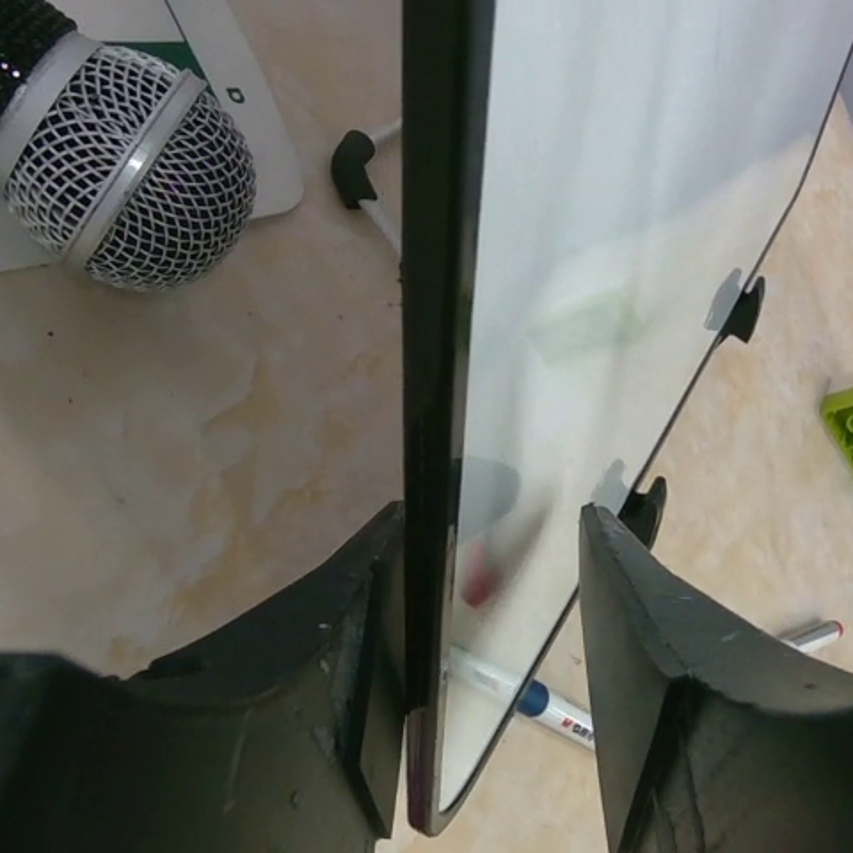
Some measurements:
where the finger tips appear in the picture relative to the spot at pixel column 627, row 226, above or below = Below
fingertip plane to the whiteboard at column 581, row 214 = 0.012m
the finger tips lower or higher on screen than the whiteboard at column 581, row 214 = Lower
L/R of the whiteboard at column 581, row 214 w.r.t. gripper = Right
